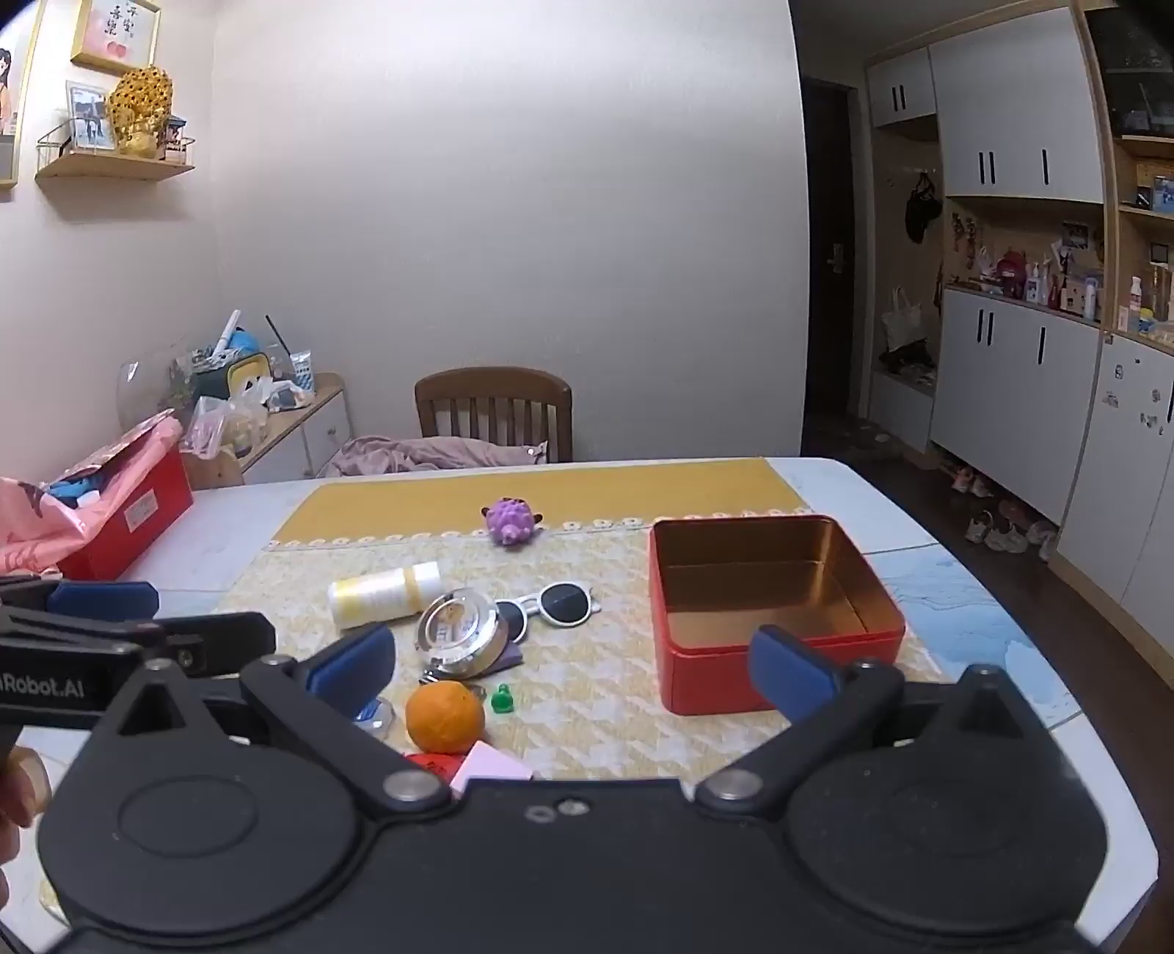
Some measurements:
[request] Planning a pinch grasp: is the purple toy at [511, 521] narrower than the 10 centimetres finger gap?
[reply] yep
[request] Which is the more distant of the round silver case at [462, 634] and the orange toy at [446, 717]?
[reply] When the round silver case at [462, 634] and the orange toy at [446, 717] are compared by camera distance, the farther is the round silver case.
[request] Give me the direct distance from the red box at [719, 577] to the round silver case at [462, 634]. (in centimeters) A rough figure will do.
[reply] From the red box at [719, 577] to the round silver case at [462, 634] it is 25 centimetres.
